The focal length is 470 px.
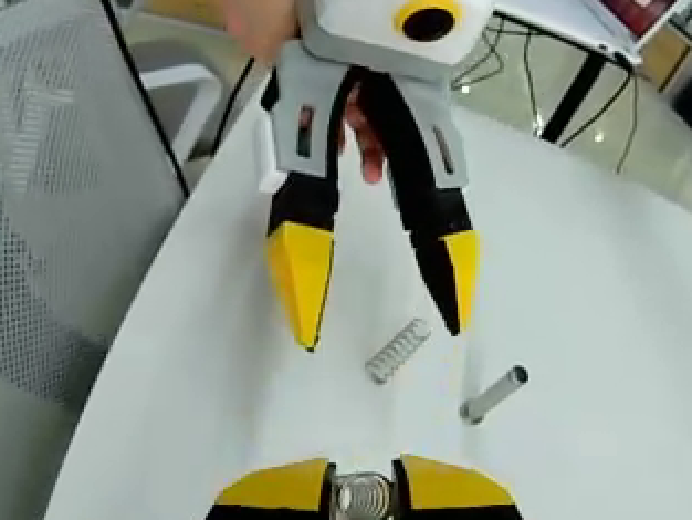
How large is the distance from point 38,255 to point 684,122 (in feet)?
17.03

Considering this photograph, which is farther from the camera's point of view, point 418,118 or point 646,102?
point 646,102

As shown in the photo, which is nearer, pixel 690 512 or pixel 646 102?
pixel 690 512

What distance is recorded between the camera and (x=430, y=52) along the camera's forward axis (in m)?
0.19

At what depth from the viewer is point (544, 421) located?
286 mm

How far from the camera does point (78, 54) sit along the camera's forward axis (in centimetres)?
21.0

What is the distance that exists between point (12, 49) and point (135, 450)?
8.32 inches

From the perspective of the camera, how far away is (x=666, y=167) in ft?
8.90

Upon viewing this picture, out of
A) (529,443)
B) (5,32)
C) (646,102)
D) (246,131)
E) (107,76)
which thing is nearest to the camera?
(5,32)

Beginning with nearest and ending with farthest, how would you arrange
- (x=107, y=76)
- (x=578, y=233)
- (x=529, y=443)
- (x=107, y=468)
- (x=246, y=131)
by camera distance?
(x=107, y=468)
(x=107, y=76)
(x=529, y=443)
(x=246, y=131)
(x=578, y=233)

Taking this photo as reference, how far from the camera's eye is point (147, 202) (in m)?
0.30

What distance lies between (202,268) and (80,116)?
12.4 cm

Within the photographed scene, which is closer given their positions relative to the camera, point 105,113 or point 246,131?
point 105,113

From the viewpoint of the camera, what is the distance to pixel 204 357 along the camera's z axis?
25.6 cm

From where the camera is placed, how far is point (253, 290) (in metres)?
0.29

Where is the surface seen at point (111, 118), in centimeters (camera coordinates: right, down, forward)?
(-14.2, -8.6, 25.0)

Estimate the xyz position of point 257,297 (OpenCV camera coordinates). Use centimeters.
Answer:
(-5.6, 2.4, 29.2)

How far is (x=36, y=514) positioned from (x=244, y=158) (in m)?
0.31

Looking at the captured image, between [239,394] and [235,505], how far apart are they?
0.17 m

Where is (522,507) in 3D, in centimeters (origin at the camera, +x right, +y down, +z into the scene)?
(10.7, 15.0, 24.1)

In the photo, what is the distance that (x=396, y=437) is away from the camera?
0.838 ft

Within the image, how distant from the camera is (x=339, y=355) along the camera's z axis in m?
0.28

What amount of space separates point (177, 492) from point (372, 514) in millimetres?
139
